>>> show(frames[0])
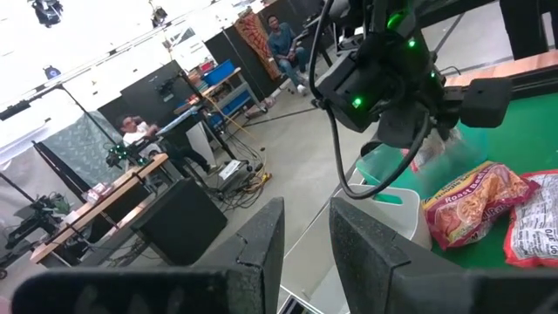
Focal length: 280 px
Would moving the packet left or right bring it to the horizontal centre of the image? left
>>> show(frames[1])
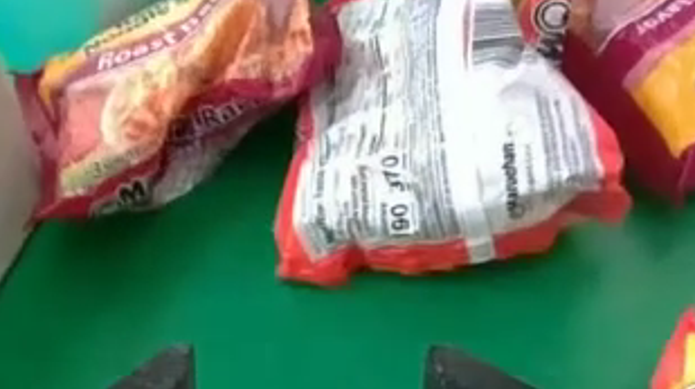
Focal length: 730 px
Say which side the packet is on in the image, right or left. left
